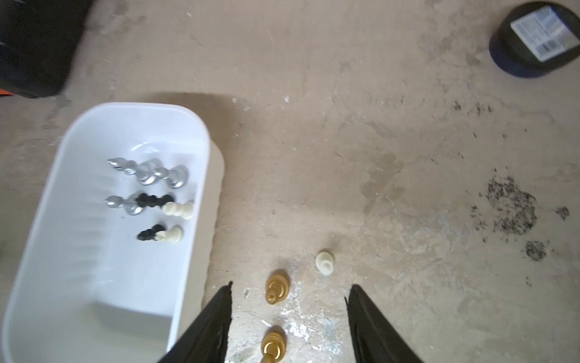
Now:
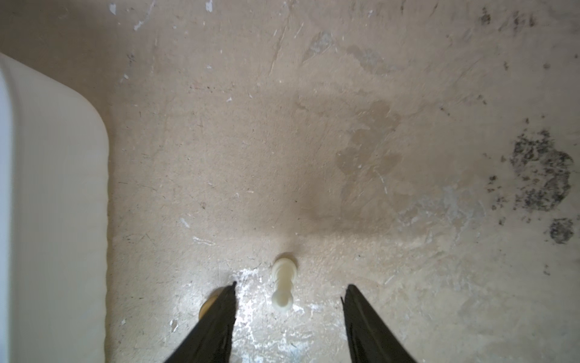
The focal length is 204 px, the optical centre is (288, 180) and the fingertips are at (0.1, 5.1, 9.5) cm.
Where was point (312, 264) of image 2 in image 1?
[343, 258]
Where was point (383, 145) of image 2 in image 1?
[392, 181]
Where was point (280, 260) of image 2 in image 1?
[321, 253]
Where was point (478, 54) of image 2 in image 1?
[455, 127]
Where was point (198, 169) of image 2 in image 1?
[272, 189]
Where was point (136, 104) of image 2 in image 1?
[240, 150]
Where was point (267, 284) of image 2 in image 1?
[312, 270]
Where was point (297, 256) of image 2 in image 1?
[333, 251]
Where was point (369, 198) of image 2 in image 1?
[384, 215]
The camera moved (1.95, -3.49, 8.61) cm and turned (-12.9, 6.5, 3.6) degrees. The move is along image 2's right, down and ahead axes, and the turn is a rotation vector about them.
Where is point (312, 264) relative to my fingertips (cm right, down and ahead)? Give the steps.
Match in image 1: (343, 258)
Lens distortion: small
Without the rotation = (343, 258) rotated by (12.9, -6.5, -3.6) degrees = (319, 205)
Shift in y = 205 − 264 = -59 px
Pixels from centre = 205 − 180 = 25 px
Depth = (focal length × move down − pixels from centre × move ahead) / shift = (204 × (-3.49) − 25 × 8.61) / (-59) = (-711.96 − 215.25) / (-59) = -927.21 / (-59) = 15.7 cm
Right of the camera ≈ 1.8 cm
Down from the camera ≈ 6.0 cm
From the fingertips = (right, down, depth) − fingertips = (1.8, 6.0, 15.7) − (0.1, 5.1, 9.5) = (1.7, 0.9, 6.2) cm
Is that point where the fingertips would close? no
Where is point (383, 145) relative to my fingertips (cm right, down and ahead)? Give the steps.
Match in image 1: (392, 181)
Lens distortion: small
Without the rotation = (392, 181) rotated by (12.9, -6.5, -3.6) degrees = (365, 130)
Shift in x = 365 − 383 = -18 px
Pixels from centre = 365 − 288 = 77 px
Depth = (focal length × move right − pixels from centre × move ahead) / shift = (204 × 1.95 − 77 × 8.61) / (-18) = (397.8 − 662.97) / (-18) = -265.17 / (-18) = 14.7 cm
Right of the camera = (x − centre x) × depth / focal length = (383 − 288) × 14.7 / 204 = 6.8 cm
Down from the camera = (y − centre y) × depth / focal length = (145 − 180) × 14.7 / 204 = -2.5 cm
From the fingertips = (right, down, depth) − fingertips = (6.8, -2.5, 14.7) − (0.1, 5.1, 9.5) = (6.7, -7.6, 5.2) cm
Is that point where the fingertips would close? no
